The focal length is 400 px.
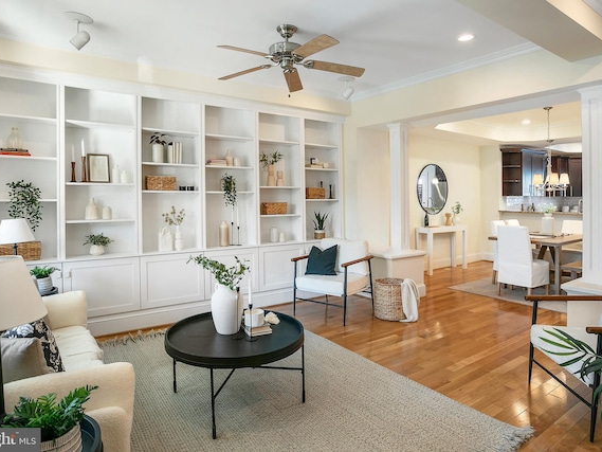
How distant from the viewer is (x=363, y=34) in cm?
353

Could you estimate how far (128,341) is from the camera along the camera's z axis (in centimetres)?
388

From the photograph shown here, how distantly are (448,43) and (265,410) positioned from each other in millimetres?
3550

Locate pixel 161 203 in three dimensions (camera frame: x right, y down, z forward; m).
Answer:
(-1.66, -0.26, 4.72)

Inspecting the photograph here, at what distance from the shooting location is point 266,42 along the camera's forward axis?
375cm

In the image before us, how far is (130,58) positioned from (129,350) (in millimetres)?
2882

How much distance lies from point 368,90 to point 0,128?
420 centimetres

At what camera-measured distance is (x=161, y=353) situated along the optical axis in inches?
140

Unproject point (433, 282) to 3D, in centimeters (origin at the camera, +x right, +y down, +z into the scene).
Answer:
(220, 93, 654)

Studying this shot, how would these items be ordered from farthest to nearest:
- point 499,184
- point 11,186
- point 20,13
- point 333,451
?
point 499,184, point 11,186, point 20,13, point 333,451

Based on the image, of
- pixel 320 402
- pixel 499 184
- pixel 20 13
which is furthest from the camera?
pixel 499 184

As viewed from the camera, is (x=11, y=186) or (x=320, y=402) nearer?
(x=320, y=402)

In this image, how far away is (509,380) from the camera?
2944 millimetres

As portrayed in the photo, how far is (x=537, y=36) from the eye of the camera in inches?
115

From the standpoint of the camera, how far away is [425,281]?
663 cm

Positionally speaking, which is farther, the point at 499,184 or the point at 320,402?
the point at 499,184

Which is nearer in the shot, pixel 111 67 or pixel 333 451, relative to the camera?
pixel 333 451

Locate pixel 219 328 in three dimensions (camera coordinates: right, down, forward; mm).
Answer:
(-563, 710, 2742)

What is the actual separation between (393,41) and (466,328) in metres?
2.98

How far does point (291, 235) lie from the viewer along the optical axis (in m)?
5.65

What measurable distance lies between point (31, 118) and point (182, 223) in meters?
1.84

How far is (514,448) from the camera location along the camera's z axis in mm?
2125

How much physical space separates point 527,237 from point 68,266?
17.6 feet
